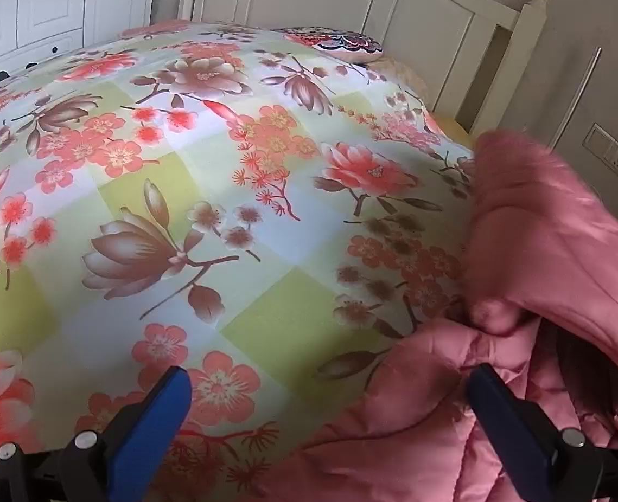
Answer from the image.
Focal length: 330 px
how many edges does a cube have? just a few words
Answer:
twelve edges
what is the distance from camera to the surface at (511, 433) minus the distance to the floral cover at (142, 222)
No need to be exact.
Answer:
Approx. -10 cm
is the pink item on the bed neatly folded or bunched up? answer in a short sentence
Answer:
it's bunched up rather than neatly folded.
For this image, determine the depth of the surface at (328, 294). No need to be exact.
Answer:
Approx. 17 cm
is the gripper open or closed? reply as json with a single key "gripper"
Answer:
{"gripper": "open"}
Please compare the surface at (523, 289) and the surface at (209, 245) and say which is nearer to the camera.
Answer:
The surface at (523, 289)
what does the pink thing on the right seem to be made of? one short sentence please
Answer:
it seems to be made of puffy, stitched fabric.
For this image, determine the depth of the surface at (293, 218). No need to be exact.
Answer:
Approx. 21 cm
